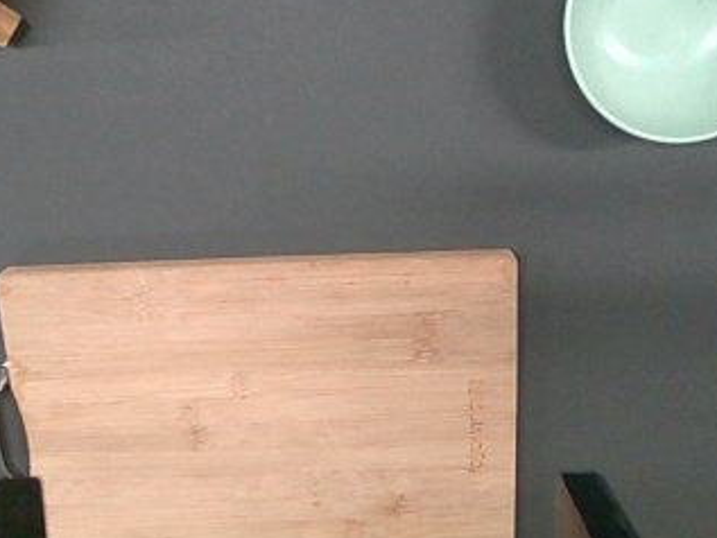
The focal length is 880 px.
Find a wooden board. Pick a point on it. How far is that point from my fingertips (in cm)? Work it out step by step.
Where the fingertips would meet: pixel (304, 530), depth ≈ 16.4 cm
Wooden board: pixel (258, 421), depth ≈ 58.1 cm
Forward = object depth - fingertip depth = 58.1 - 16.4 = 41.7 cm
Right of the fingertips ≈ -5.6 cm
Down from the fingertips ≈ 8.5 cm
Distance = √(forward² + right² + down²) = √(41.7² + (-5.6)² + 8.5²) = 42.9 cm
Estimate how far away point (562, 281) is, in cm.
57.0
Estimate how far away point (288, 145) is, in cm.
54.7
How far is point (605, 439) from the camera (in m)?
0.599
